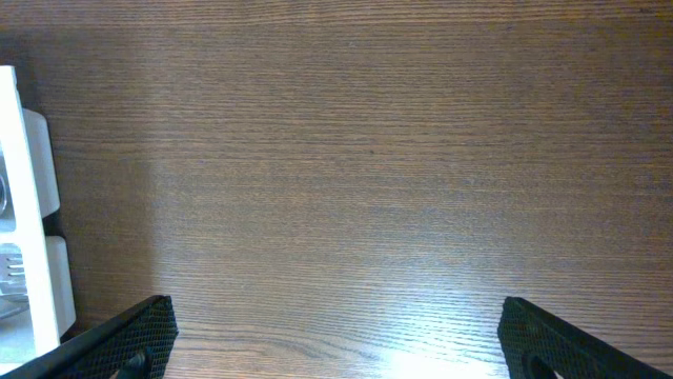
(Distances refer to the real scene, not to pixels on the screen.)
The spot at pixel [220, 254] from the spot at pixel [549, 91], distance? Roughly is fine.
29 cm.
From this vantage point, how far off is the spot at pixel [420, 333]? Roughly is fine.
29 cm.
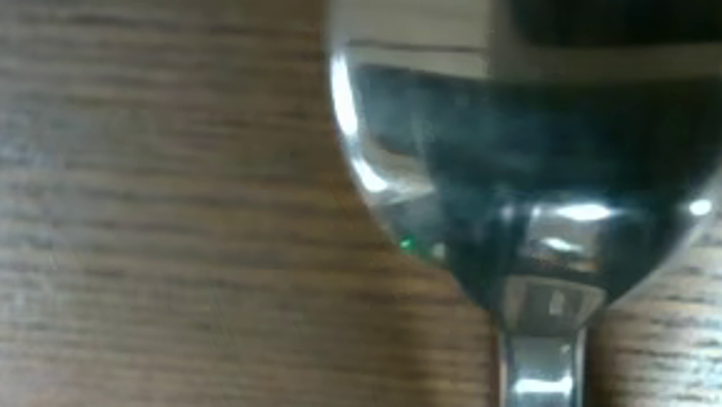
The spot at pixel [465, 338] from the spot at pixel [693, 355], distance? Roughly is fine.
2 cm.
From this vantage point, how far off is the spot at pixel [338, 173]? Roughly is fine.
8 cm.
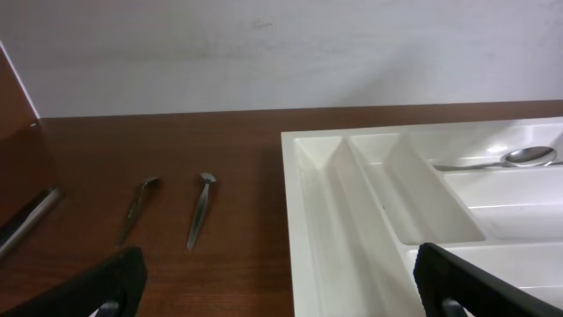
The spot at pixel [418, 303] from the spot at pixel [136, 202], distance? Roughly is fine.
34 cm.
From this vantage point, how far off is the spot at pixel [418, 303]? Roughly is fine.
21 cm.
